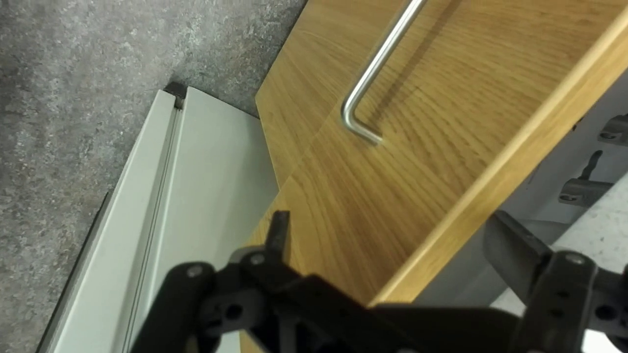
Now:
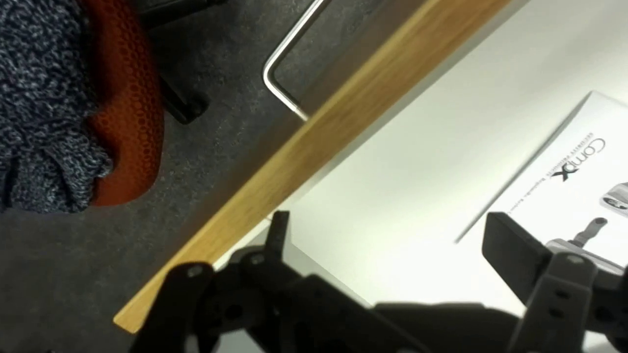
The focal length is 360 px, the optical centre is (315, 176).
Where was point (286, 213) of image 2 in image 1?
on the gripper
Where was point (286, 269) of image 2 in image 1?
on the gripper
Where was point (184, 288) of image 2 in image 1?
on the gripper
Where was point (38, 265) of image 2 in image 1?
out of view
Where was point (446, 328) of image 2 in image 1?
on the gripper
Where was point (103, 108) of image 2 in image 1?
out of view
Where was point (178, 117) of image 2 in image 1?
out of view
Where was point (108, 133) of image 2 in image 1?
out of view
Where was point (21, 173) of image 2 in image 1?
out of view
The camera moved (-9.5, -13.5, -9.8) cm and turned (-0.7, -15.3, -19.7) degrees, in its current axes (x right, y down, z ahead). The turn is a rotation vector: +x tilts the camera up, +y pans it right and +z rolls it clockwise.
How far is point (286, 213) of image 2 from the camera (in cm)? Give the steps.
Match in image 1: it moves with the camera, so can't triangulate
Estimated depth: about 15.1 cm
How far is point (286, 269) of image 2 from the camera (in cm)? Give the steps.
Match in image 1: it moves with the camera, so can't triangulate
Estimated depth: about 11.0 cm
